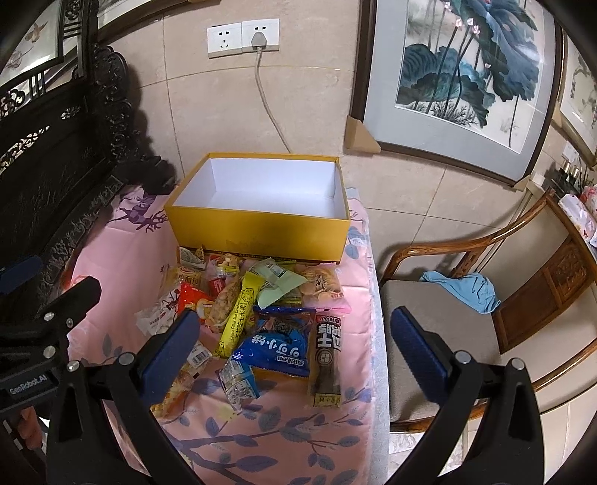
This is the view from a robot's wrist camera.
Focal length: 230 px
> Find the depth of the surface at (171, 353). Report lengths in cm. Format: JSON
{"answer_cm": 7.7}
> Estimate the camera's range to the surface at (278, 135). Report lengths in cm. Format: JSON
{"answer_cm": 53.6}
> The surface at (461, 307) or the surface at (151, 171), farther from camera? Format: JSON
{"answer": "surface at (461, 307)"}
